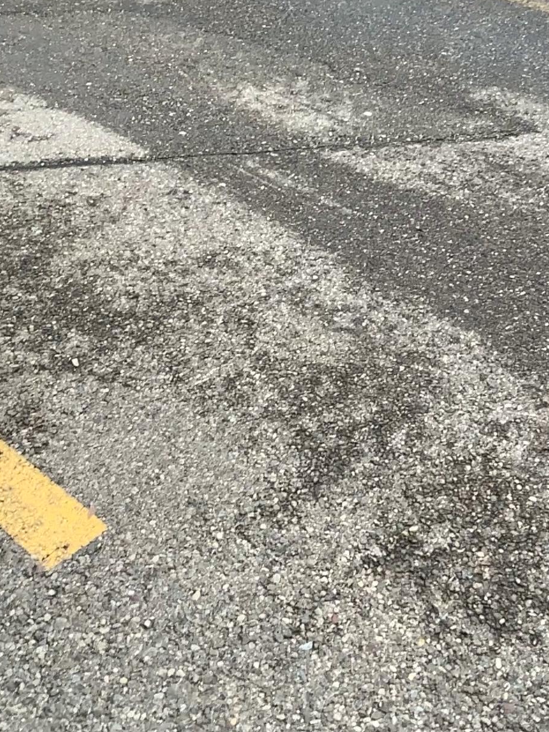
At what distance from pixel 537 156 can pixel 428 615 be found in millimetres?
2212

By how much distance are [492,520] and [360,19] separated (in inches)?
132

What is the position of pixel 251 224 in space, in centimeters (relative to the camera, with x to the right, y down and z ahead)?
(-8, -46, 309)

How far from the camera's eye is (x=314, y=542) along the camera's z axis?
2.08m

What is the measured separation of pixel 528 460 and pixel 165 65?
2.62 m

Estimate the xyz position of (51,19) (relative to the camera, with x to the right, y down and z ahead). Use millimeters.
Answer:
(-1058, -1637, 4505)

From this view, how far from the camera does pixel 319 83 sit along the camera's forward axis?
4.06m

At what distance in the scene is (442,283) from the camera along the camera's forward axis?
113 inches

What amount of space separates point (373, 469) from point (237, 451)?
0.32m

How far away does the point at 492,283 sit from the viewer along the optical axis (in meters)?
2.87

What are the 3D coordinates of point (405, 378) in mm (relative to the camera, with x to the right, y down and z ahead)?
(341, 33, 2508)

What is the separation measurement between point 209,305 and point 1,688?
1.23 meters

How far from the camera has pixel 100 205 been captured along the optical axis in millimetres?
3145

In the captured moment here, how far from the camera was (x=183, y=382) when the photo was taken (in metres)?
2.47

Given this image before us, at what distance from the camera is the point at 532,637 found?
6.23ft

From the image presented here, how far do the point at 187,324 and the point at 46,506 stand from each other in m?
0.72

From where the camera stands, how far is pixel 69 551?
2.03 metres

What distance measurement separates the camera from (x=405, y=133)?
3.70 metres
